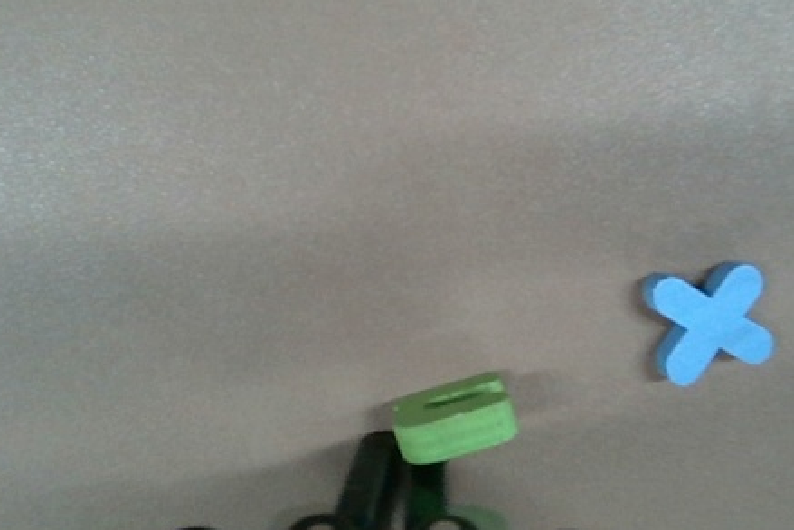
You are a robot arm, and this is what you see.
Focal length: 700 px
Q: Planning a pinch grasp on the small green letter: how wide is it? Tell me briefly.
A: 0.9 inches
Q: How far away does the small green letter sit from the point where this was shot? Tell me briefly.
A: Approximately 5.3 inches.
